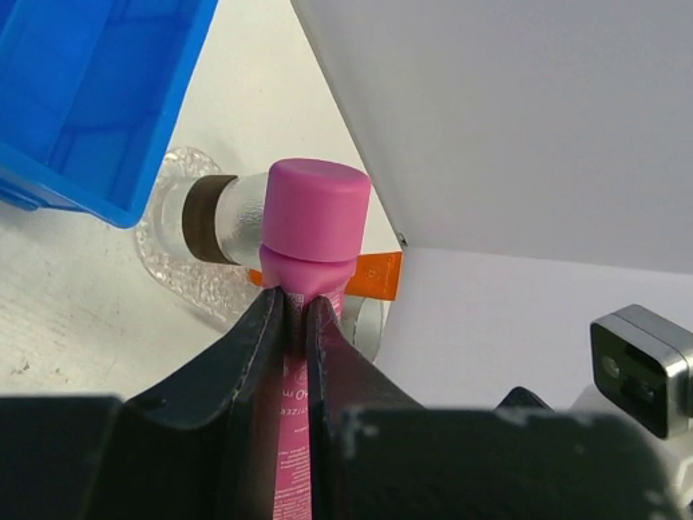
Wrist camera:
- In three-dimensional space, how far apart are the tray at <185, 292> and the pink toothpaste at <316, 218> (cm)? Reply in plain English.
- From the tray at <185, 292> to the pink toothpaste at <316, 218> it is 33.8 cm.
- Depth reading at the spot at <581, 163> (cm)? Reply in plain English.
- The spot at <581, 163> is at a depth of 70.9 cm.
- please estimate depth for the spot at <470, 198>
(in cm) Reply in plain English.
- The distance from the camera to the spot at <470, 198> is 85.5 cm.
- Tell me the distance between the camera and the pink toothpaste at <316, 218>. (in cm) Reply in plain English.
- The pink toothpaste at <316, 218> is at a depth of 13.1 cm.
- What's the range from the camera to the tray at <185, 292> (cm)? Reply in plain English.
- The camera is separated from the tray at <185, 292> by 44.1 cm.
